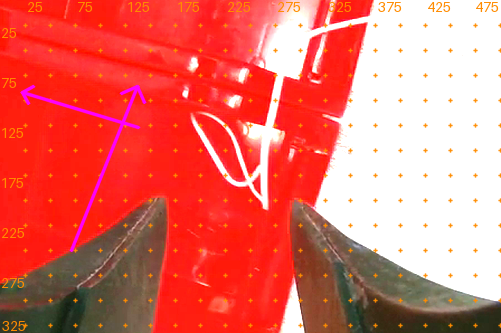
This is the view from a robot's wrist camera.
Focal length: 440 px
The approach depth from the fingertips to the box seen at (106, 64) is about 0.057 metres.
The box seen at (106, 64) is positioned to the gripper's left.
